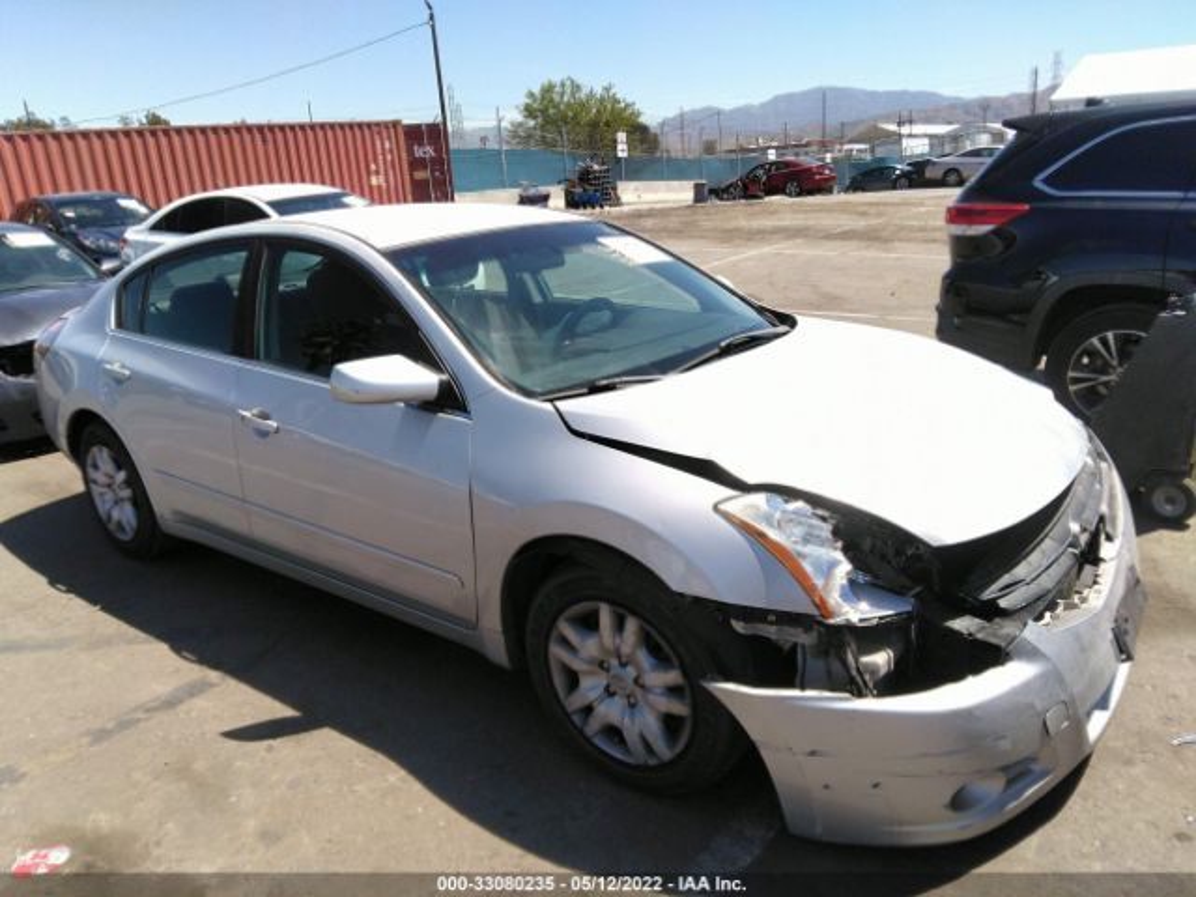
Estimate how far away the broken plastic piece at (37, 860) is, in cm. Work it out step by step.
Opposite edges: (11, 865), (71, 857)
Actual size ≈ 16.9 cm
Size in pixels = √((71 − 11)² + (865 − 857)²) = 61 px
Focal length ≈ 980 px
Depth = focal length × actual size ÷ size in pixels = 980 × 16.9 ÷ 61 = 271.5 cm
